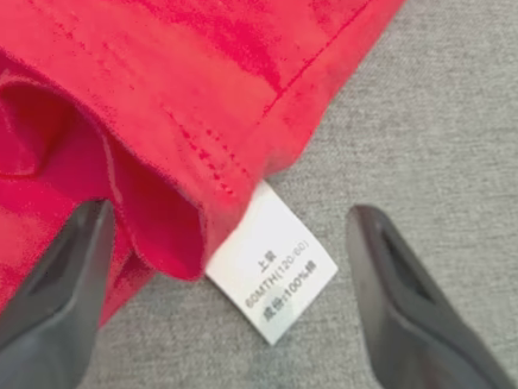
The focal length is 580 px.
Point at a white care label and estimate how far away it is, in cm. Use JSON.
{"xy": [270, 265], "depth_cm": 13.3}
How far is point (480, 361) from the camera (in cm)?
6.9
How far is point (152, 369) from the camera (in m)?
0.123
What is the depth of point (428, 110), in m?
0.160
